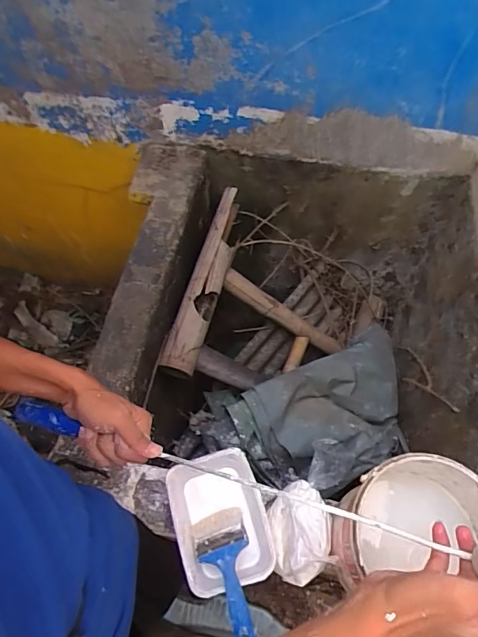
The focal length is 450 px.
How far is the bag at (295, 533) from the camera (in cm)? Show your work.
Edge pixels: (294, 482), (307, 584)
Actual size ≈ 14.4 cm
Size in pixels = √((307 - 294)² + (584 - 482)²) = 103 px
Depth = focal length × actual size / size in pixels = 450 × 14.4 / 103 = 62.9 cm
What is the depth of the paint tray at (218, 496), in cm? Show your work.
Edge pixels: (206, 455), (242, 586)
Actual size ≈ 19.6 cm
Size in pixels = √((242 - 206)² + (586 - 455)²) = 136 px
Depth = focal length × actual size / size in pixels = 450 × 19.6 / 136 = 64.9 cm
